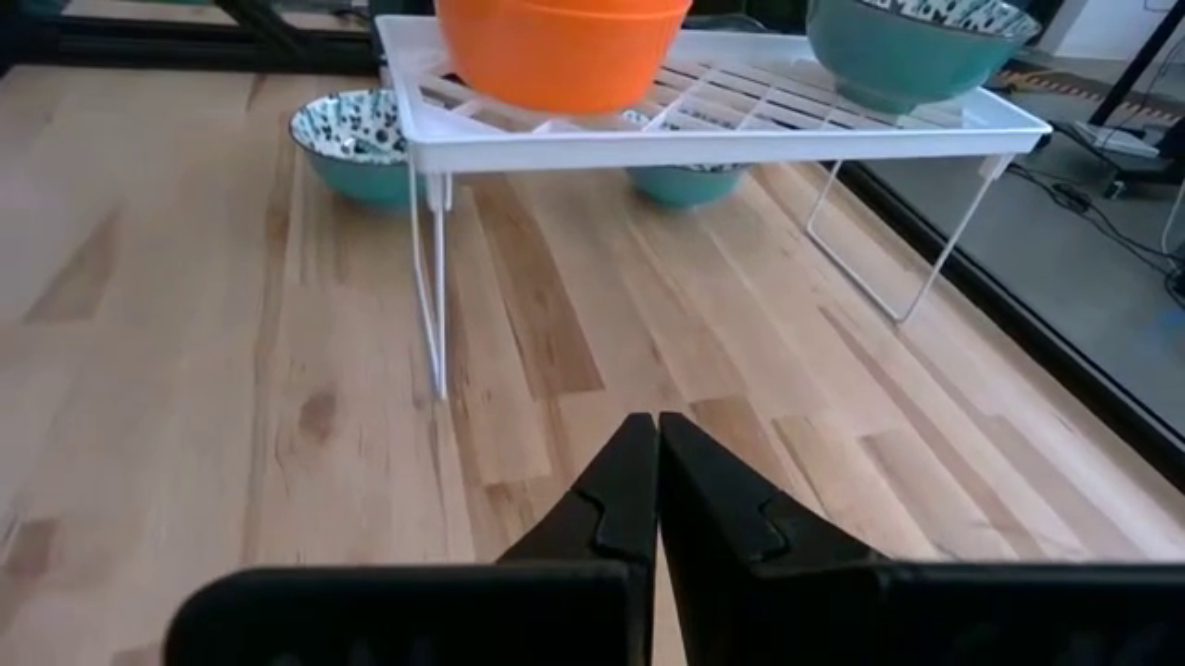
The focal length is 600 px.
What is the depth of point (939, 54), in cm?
28.1
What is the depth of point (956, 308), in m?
0.47
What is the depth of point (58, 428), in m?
0.28
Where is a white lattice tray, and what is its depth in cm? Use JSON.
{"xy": [743, 104], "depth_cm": 31.4}
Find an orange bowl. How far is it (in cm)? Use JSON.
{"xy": [561, 61], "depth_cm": 24.0}
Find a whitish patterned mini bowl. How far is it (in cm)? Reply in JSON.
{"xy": [343, 126], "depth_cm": 45.8}
